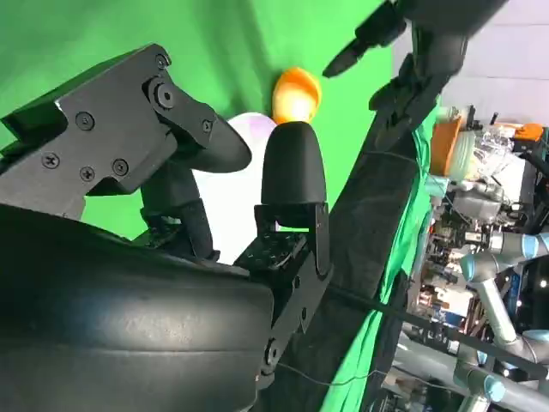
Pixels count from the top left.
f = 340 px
- Can you tell if point x=494, y=266 is closer to the camera than point x=445, y=59? Return a boolean.
= false
- Quick one: depth of point x=262, y=130 in inches? Round it. Digits only.
= 14
- dist point x=450, y=59 to point x=494, y=266 in inches? Round it. Digits only.
= 34
- Could you estimate how far point x=213, y=208 is from the camera in inches? Round it. Digits only.
= 13
